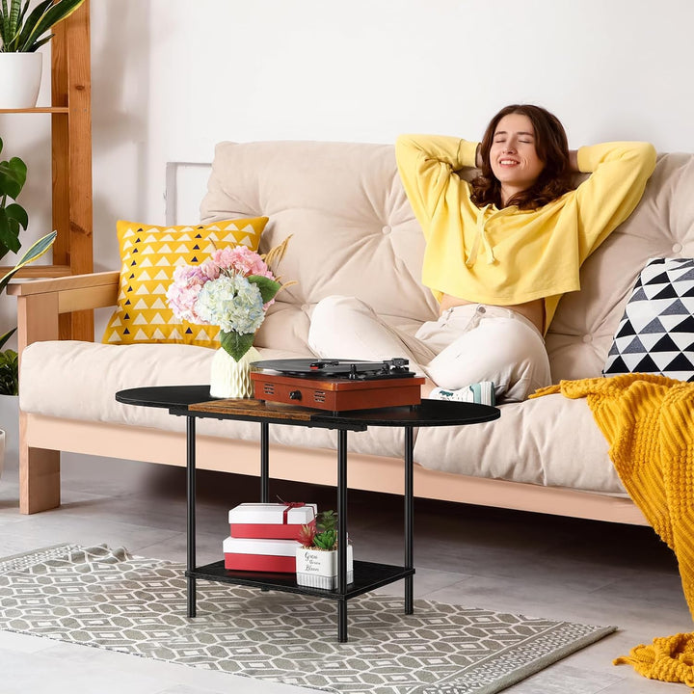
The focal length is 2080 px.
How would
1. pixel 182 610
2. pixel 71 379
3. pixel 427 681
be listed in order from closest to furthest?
pixel 427 681, pixel 182 610, pixel 71 379

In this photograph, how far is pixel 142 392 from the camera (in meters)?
4.12

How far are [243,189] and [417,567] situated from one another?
1.71 meters

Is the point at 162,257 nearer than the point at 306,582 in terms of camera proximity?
No

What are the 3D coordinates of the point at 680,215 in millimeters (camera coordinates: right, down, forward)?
(815, -322, 5097)

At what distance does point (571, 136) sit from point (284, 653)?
8.96ft

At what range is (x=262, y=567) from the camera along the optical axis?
12.9ft

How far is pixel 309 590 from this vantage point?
374cm

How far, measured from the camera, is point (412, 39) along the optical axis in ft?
21.0

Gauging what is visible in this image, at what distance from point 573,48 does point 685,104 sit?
43cm

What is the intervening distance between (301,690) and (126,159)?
4.21 m

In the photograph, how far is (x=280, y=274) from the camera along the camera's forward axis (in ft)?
18.9

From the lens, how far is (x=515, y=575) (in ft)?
15.0

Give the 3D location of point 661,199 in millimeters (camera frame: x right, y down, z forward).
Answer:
(778, -366, 5152)

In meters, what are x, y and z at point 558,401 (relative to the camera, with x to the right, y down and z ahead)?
(0.43, 0.11, 4.24)

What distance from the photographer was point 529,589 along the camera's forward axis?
439cm

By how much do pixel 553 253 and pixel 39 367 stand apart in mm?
1310

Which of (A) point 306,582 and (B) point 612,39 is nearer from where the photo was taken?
(A) point 306,582

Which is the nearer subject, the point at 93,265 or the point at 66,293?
the point at 66,293

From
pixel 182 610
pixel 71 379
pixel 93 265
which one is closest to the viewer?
pixel 182 610

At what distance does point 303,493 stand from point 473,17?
150cm

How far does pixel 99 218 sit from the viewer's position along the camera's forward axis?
7.49 metres

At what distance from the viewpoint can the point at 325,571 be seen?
375cm
